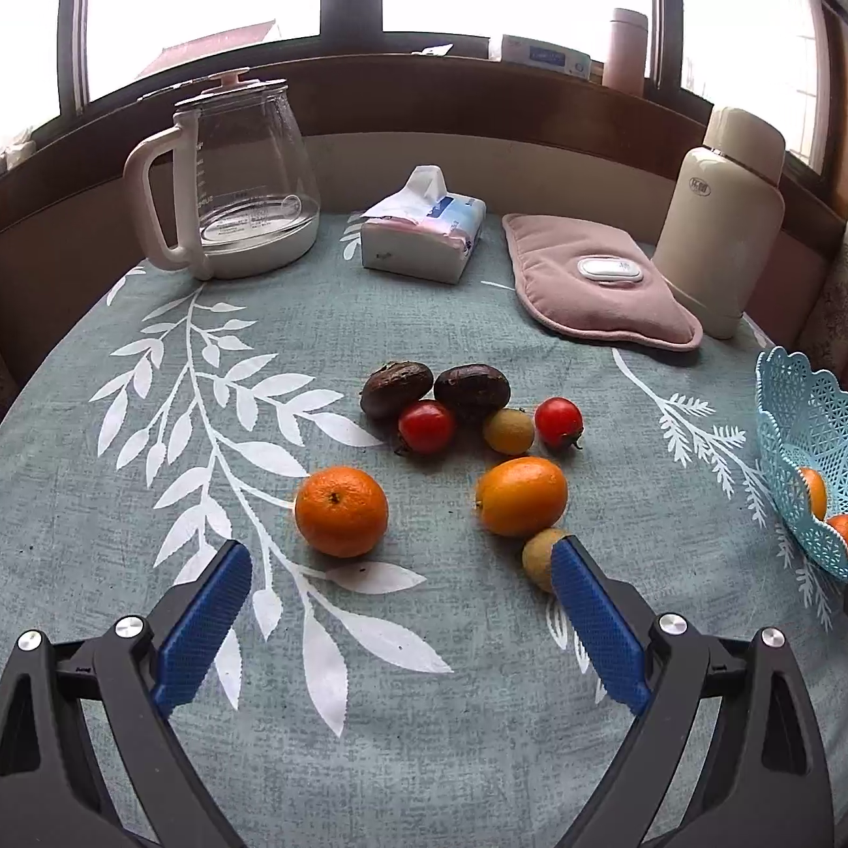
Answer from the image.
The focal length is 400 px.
In 'the brown round fruit seen at [398, 384] is ___ the camera than the tissue pack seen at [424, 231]', which phrase, farther from or closer to, would make the sentence wrong?
farther from
Comparing closeness to the camera, which of these claims is a mistake: the brown round fruit seen at [398, 384] is nearer or the tissue pack is nearer?
the tissue pack is nearer
Reading the photo as a north-up map, which of the brown round fruit seen at [398, 384] or the tissue pack would you reach first when walking in from its northern edge?
the tissue pack
